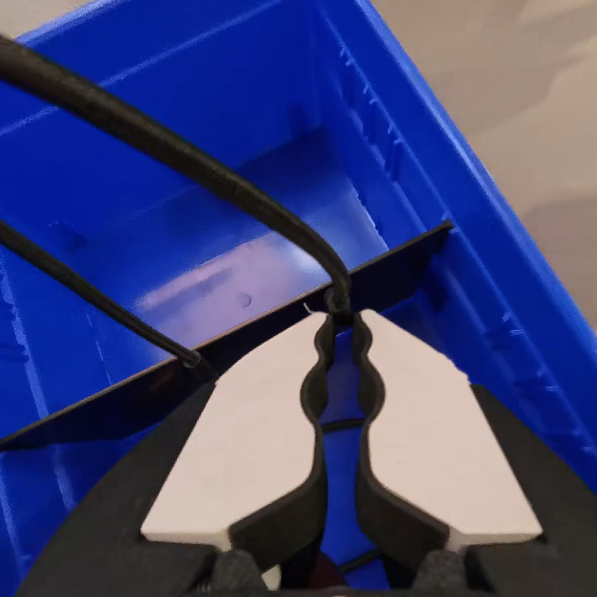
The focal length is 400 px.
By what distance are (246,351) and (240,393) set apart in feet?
0.272

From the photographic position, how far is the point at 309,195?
26.0cm

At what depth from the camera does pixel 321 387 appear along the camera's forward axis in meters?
0.100

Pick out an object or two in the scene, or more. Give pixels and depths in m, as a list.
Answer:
- blue bin [510, 285]: 0.134 m

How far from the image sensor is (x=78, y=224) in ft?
0.880

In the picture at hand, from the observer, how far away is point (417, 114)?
15.5 cm

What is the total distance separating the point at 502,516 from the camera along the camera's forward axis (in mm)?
58

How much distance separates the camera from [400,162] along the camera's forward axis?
182 millimetres

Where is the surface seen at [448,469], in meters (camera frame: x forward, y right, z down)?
(0.067, 0.028, 0.032)

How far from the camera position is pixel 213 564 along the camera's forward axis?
0.057 metres

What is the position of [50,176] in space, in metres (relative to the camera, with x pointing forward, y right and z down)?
(0.237, -0.127, -0.061)

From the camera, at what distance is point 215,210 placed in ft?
0.882

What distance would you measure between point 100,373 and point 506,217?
22.7 cm

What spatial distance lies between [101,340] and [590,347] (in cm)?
25.2

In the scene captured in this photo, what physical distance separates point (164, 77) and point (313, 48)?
3.06 inches

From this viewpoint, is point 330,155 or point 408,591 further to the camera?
point 330,155
